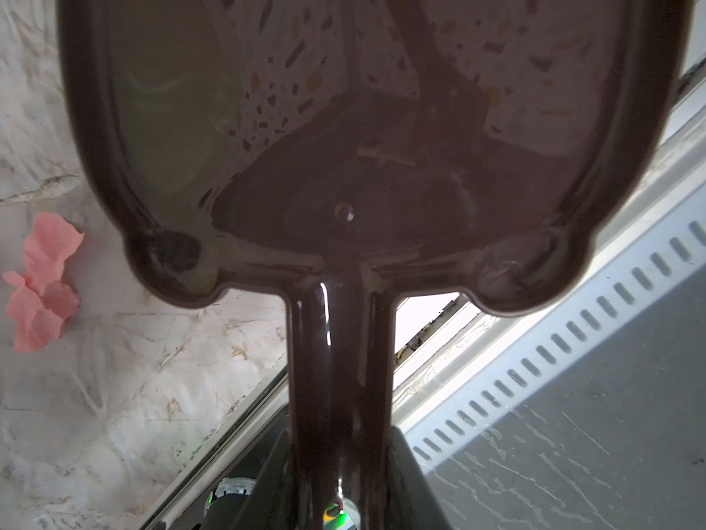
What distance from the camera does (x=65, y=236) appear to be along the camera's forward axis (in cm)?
18.5

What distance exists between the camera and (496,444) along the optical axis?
0.714 feet

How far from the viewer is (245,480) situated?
22.9cm

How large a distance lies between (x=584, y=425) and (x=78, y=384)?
379 mm

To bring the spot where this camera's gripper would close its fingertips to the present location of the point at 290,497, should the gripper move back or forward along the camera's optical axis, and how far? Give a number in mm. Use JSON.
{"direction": "back", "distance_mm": 20}

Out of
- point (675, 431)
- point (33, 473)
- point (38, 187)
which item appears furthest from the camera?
point (33, 473)

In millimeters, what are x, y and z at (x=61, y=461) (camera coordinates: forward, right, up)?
(244, -264, -165)

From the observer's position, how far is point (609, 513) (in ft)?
0.76

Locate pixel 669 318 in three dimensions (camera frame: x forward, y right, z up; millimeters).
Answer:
(188, 189, -30)

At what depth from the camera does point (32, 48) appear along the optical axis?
6.22 inches

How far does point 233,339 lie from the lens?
0.670ft

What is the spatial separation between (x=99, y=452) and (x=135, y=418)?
5.7 centimetres

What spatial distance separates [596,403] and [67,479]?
0.44 metres

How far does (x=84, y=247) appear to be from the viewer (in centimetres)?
18.9

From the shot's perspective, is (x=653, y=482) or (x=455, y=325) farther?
(x=653, y=482)

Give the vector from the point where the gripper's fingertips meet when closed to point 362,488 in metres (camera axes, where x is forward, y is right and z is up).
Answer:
(-0.015, 0.008, 0.001)

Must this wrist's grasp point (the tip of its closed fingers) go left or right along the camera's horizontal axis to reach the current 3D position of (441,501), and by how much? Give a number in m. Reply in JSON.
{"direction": "right", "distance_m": 0.077}

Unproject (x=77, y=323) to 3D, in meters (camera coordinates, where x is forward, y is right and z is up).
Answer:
(0.205, -0.202, -0.040)

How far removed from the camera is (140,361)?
21.2 cm

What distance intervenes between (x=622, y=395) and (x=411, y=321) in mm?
148

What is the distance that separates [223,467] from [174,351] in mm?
100

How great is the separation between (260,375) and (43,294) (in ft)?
0.49

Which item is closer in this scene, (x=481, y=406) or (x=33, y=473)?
(x=481, y=406)

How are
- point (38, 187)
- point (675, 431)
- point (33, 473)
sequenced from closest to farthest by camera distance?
point (38, 187) < point (675, 431) < point (33, 473)

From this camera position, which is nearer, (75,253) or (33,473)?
(75,253)

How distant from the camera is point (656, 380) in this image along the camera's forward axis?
0.20 metres

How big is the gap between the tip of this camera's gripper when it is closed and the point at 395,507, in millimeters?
29
